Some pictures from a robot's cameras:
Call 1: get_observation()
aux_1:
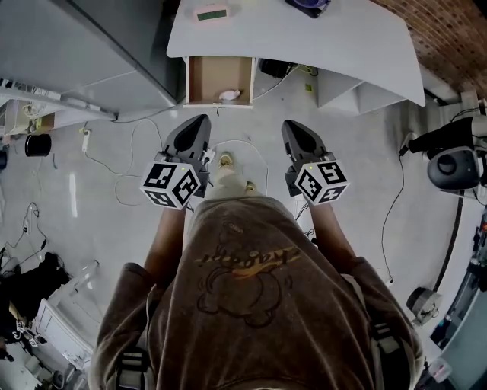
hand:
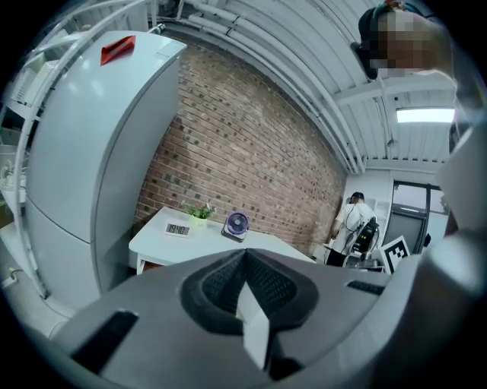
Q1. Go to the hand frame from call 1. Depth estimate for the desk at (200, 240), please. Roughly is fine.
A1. 22 inches

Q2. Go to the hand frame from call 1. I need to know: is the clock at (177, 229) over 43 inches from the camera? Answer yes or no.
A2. No

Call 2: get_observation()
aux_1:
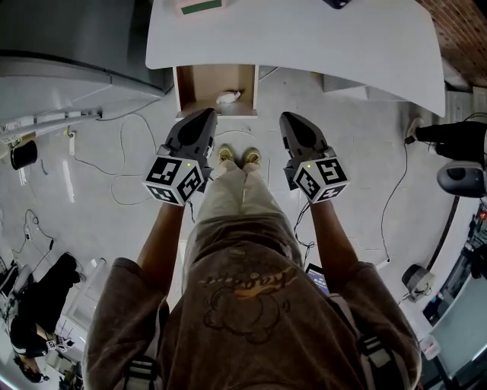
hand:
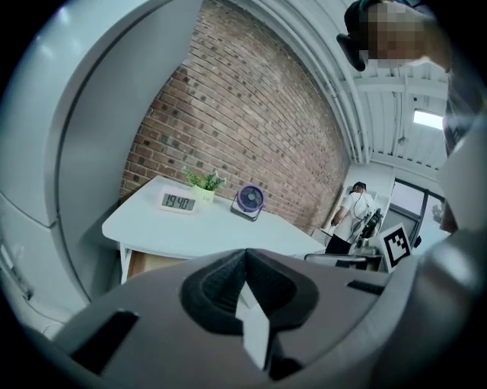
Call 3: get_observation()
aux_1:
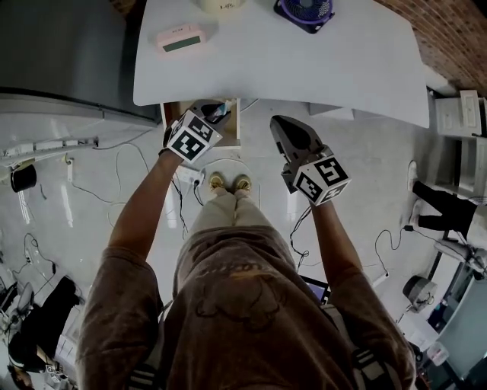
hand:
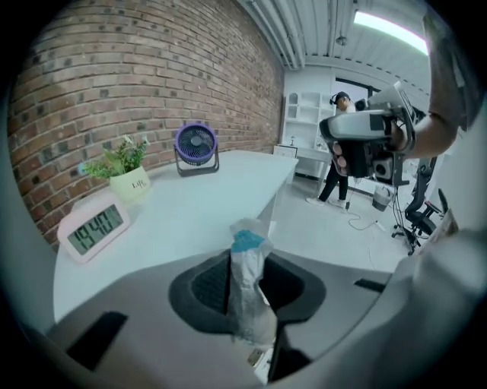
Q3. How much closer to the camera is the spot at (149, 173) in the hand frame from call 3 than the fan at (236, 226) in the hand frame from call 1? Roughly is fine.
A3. 12 inches

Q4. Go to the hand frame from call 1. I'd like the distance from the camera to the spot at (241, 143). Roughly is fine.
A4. 40 inches

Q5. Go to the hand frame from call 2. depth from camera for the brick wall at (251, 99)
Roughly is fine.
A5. 28 inches

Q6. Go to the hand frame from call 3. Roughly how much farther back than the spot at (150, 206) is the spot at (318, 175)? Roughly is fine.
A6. 95 inches

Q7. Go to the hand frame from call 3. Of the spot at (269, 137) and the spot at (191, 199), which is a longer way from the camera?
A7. The spot at (269, 137)

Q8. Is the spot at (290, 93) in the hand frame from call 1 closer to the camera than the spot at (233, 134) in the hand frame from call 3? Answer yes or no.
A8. No

